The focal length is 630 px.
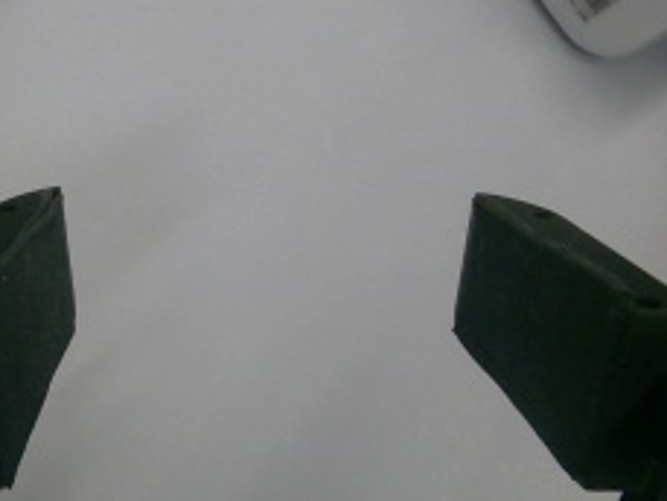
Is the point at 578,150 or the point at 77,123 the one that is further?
the point at 578,150

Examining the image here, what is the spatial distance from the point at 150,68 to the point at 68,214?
0.060 meters

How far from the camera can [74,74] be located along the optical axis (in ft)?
0.614

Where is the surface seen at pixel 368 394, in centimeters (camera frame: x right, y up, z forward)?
(1.0, -4.5, 20.0)

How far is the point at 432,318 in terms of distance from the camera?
8.77 inches

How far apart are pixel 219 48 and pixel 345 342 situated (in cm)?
11.0

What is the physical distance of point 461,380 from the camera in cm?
22.0

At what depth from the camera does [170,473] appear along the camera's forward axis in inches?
6.37

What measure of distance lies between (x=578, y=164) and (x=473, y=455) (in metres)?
0.141

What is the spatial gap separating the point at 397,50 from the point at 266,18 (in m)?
0.057

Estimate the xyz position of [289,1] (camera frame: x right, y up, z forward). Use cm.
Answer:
(-1.7, 9.6, 24.2)

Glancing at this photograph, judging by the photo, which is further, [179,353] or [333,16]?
[333,16]

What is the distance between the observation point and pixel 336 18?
0.251 m

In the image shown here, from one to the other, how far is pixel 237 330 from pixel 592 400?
4.61 inches

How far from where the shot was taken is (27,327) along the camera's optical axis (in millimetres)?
82

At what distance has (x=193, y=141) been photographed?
7.89 inches

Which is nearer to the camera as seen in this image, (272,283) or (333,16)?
(272,283)

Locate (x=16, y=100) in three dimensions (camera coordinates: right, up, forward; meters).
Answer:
(-0.094, 0.045, 0.175)

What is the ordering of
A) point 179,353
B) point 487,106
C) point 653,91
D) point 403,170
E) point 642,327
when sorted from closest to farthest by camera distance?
point 642,327
point 179,353
point 403,170
point 487,106
point 653,91

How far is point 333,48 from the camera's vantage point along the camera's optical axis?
24.5cm

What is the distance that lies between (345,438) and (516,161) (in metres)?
0.141

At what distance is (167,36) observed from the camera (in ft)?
0.687

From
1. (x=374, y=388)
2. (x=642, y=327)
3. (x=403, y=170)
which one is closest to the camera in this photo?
(x=642, y=327)
